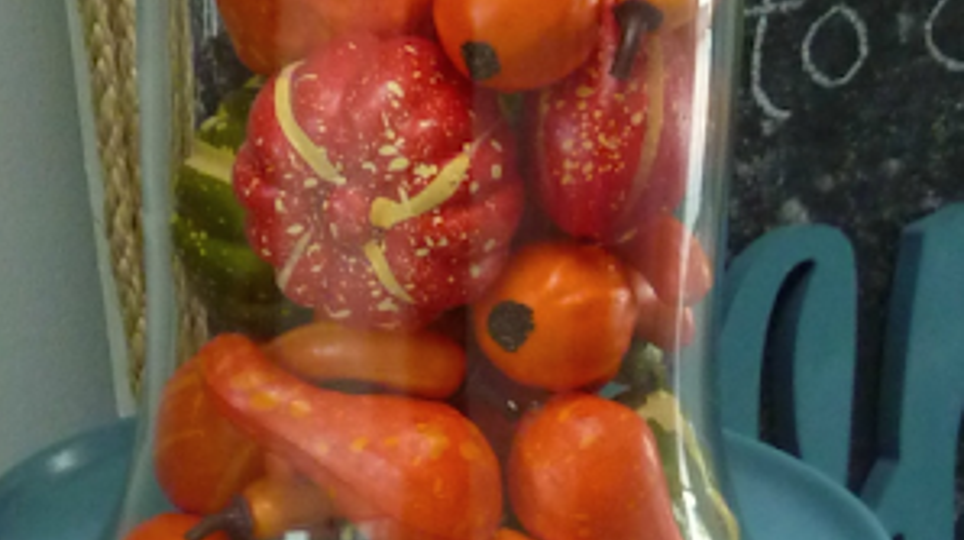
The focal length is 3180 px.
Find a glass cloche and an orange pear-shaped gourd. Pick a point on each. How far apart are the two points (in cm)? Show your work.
Glass cloche: at (438, 185), depth ≈ 79.2 cm
Orange pear-shaped gourd: at (367, 454), depth ≈ 79.5 cm
Offset in the image plane ≈ 6.9 cm
Depth offset = 79.5 - 79.2 = 0.3 cm
Distance = √(offset in the image plane² + depth offset²) = √(6.9² + 0.3²) = 6.9 cm
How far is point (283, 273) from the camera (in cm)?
81.9
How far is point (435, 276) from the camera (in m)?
0.798
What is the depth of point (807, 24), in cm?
107.8
